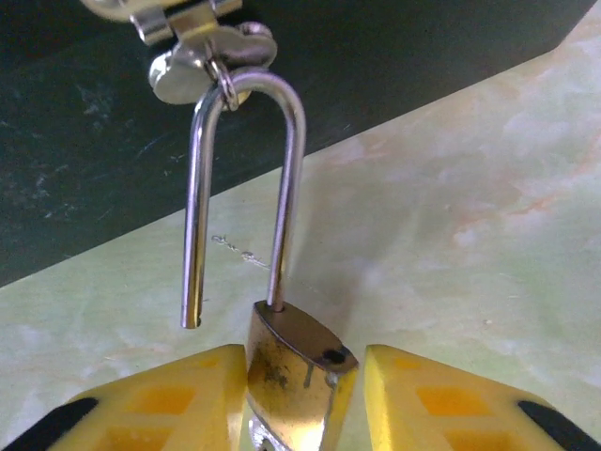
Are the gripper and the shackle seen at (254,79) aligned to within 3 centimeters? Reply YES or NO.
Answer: NO.
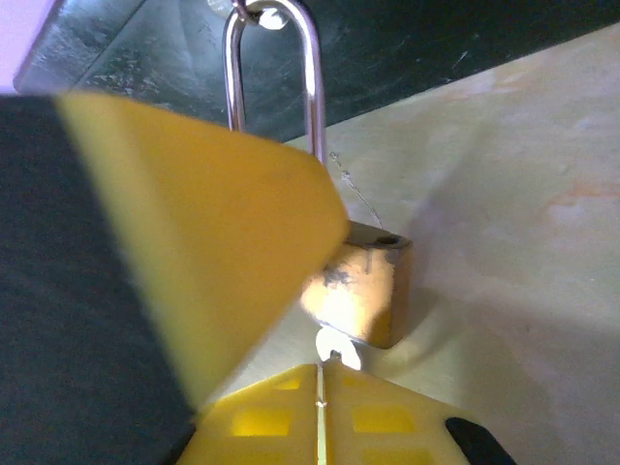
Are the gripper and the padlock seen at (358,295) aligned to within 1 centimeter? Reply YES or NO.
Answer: NO.
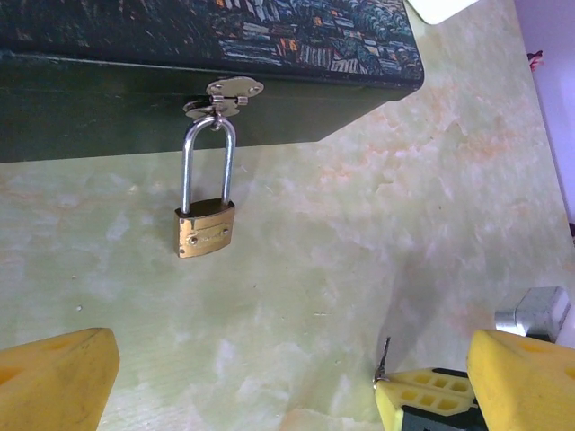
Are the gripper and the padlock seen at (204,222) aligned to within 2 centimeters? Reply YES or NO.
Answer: NO.
